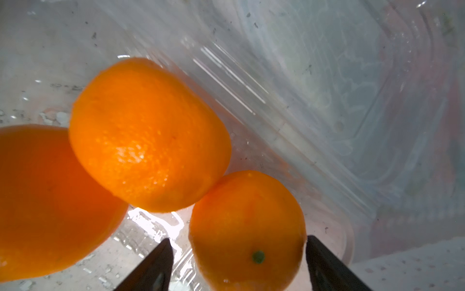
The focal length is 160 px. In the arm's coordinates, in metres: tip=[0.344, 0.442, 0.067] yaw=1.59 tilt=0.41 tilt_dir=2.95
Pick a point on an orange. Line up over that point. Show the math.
Orange: at (247, 237)
Spot straight below the gripper: (235, 242)
Error right in the picture ≈ 0.005 m
Error up in the picture ≈ 0.010 m
Picture right, in the arm's axes = (cos(yaw), sin(yaw)) = (cos(1.59), sin(1.59)) = (-0.019, 1.000)
Picture up, in the arm's axes = (-sin(yaw), cos(yaw)) = (-1.000, -0.019)
Move = error right × picture right + error up × picture up = 0.005 × (-0.019, 1.000) + 0.010 × (-1.000, -0.019) = (-0.010, 0.005) m
Goal = tip + move = (0.344, 0.442) + (-0.010, 0.005) = (0.334, 0.447) m
Length of the move = √((-0.010)² + 0.005²) = 0.011 m
Lined up before the move (within 0.02 m)? 0.011 < 0.02, so yes
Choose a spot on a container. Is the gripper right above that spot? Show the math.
Container: at (328, 82)
Spot straight below the gripper: (235, 242)
Error right in the picture ≈ 0.085 m
Error up in the picture ≈ 0.103 m
Picture right, in the arm's axes = (cos(yaw), sin(yaw)) = (cos(1.59), sin(1.59)) = (-0.019, 1.000)
Picture up, in the arm's axes = (-sin(yaw), cos(yaw)) = (-1.000, -0.019)
Move = error right × picture right + error up × picture up = 0.085 × (-0.019, 1.000) + 0.103 × (-1.000, -0.019) = (-0.105, 0.083) m
Goal = tip + move = (0.344, 0.442) + (-0.105, 0.083) = (0.239, 0.525) m
Length of the move = √((-0.105)² + 0.083²) = 0.134 m
Lined up (within 0.02 m)? 0.134 ≥ 0.02, so no
